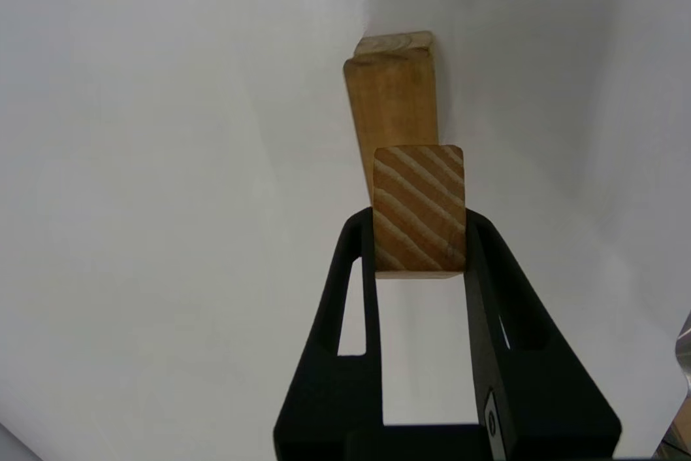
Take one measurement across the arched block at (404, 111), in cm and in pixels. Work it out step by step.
Actual span ~ 2.9 cm
Opposite edges: (353, 117), (436, 108)
Span in the image = sqrt((436 - 353)**2 + (117 - 108)**2) = 83 px
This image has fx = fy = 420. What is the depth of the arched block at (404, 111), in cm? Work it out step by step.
Distance from the camera = focal length * actual span / span in the image = 420 * 2.9 / 83 = 14.7 cm
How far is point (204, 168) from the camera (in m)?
0.219
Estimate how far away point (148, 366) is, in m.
0.333
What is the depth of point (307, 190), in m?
0.222
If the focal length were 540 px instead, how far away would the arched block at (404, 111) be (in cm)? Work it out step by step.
Distance from the camera = focal length * actual span / span in the image = 540 * 2.9 / 83 = 18.9 cm
